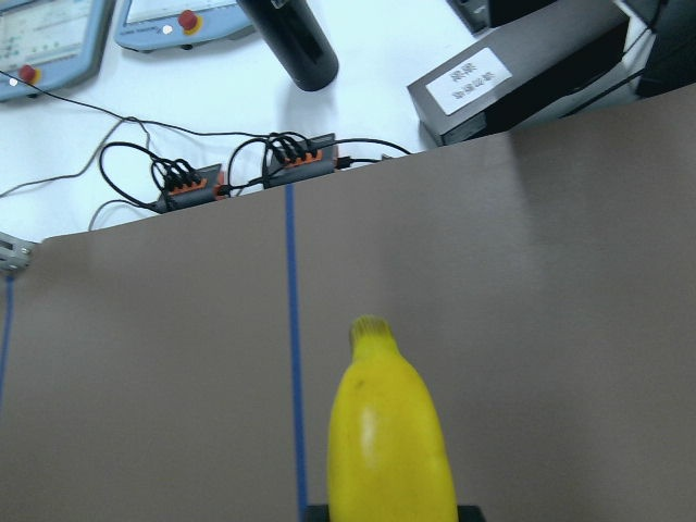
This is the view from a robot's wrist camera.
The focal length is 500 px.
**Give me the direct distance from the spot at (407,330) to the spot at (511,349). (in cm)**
around 9.2 cm

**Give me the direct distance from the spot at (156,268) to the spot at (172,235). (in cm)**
around 4.2 cm

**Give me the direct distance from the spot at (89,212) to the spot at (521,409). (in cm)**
around 69.7 cm

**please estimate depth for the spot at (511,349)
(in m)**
around 0.422 m

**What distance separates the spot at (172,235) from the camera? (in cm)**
around 58.3 cm

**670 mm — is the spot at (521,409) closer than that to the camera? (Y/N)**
Y

